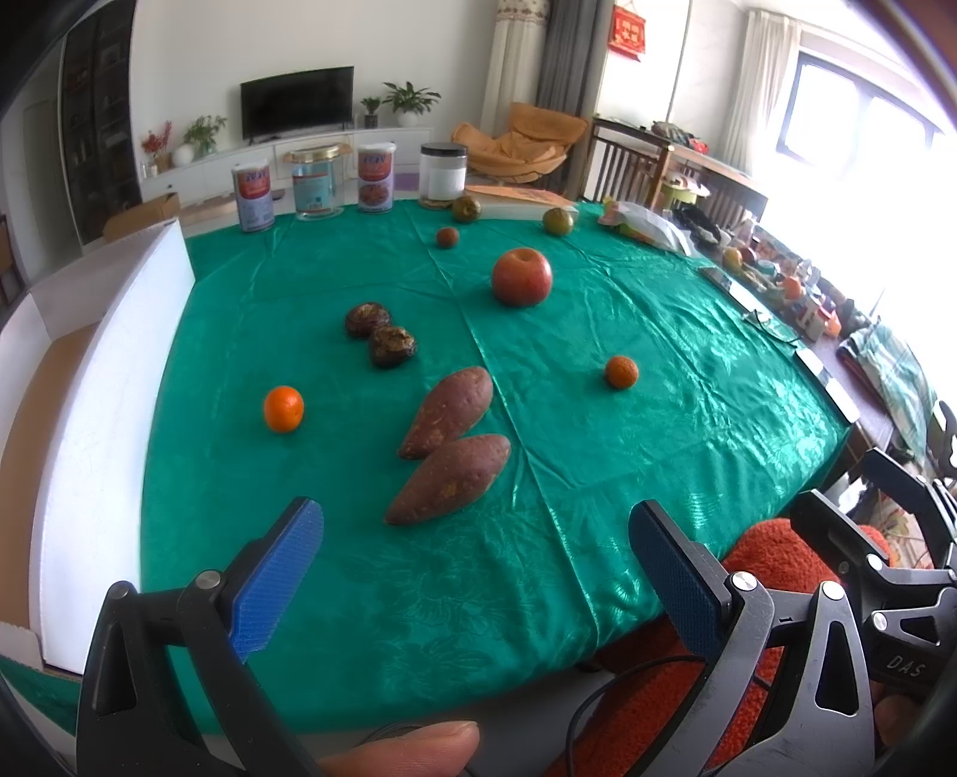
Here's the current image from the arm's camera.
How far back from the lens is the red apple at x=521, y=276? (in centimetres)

36.2 cm

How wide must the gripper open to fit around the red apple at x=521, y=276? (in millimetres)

64 mm

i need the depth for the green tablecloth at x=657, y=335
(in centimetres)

40.0 cm

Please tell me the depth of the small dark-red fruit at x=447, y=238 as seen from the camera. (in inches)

18.5 in

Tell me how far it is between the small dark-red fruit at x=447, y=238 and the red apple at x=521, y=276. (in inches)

6.5 in

